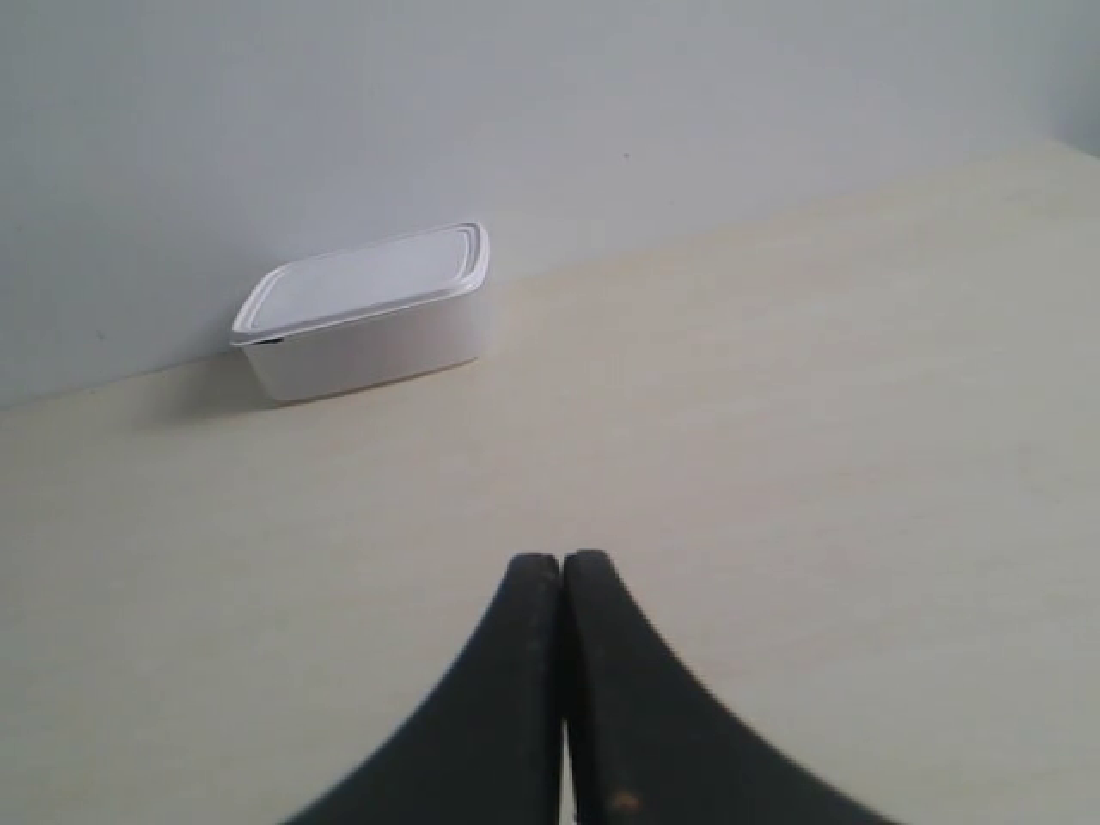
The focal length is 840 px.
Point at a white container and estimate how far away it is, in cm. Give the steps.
Pixel: (391, 310)
Opposite edges: (234, 346), (483, 289)
Size in pixels = sqrt((483 - 234)^2 + (346 - 289)^2) = 255 px
True size ≈ 18.0 cm
Depth = focal length * true size / size in pixels = 840 * 18.0 / 255 = 59.3 cm
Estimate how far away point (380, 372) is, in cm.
60.7
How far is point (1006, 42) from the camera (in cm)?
64.0
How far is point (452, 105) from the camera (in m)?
0.632
